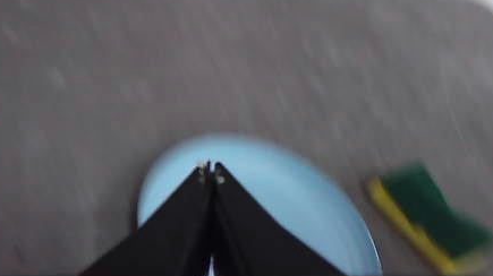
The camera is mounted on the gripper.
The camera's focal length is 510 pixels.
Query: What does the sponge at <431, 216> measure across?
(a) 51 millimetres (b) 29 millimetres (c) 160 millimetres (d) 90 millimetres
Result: a
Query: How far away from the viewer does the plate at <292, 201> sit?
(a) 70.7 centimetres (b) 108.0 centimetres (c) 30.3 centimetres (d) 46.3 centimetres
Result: d
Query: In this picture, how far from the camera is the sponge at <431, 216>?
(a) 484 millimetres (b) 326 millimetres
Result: a
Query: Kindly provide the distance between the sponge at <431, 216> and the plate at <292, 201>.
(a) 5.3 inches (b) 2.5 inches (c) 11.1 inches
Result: a
